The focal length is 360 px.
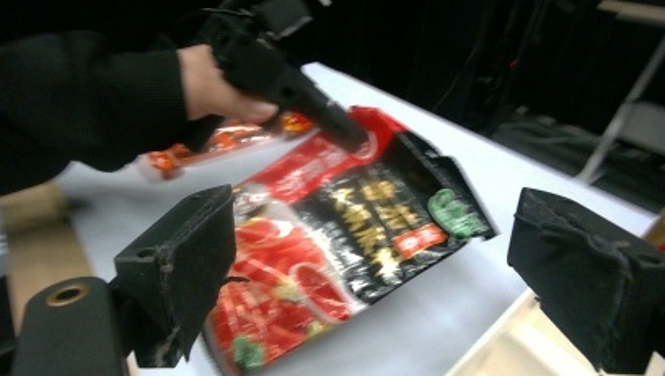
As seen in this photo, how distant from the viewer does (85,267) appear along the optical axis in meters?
0.31

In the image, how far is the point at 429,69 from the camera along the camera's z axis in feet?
5.13

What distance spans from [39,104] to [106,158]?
2.05 inches

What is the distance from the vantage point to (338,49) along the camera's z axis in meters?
1.68

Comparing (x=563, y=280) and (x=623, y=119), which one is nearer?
(x=563, y=280)

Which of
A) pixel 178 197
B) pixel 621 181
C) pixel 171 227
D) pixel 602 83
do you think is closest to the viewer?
pixel 171 227

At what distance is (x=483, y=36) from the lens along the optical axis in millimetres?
1447

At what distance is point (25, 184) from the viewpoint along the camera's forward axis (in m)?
0.29

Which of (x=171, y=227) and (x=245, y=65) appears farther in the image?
(x=245, y=65)

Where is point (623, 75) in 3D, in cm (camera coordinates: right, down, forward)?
(144.1, -55.8, 172.9)

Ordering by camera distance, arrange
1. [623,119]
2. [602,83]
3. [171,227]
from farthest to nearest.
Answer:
[602,83] > [623,119] > [171,227]

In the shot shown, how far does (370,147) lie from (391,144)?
0.02m

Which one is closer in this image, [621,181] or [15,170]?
[15,170]

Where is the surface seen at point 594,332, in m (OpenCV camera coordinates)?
(0.051, 0.028, 0.067)

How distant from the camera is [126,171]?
16.11 inches

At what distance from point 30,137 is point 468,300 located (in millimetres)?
355

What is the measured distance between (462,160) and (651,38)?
1.84 metres

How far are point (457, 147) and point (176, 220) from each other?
1.574 feet

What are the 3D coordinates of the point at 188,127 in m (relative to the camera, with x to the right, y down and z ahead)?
(-0.115, -0.048, 0.284)

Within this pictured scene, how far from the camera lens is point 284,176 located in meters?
0.29

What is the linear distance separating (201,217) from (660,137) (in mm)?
1819

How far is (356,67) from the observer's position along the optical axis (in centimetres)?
166.7

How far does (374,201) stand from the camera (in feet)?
0.85
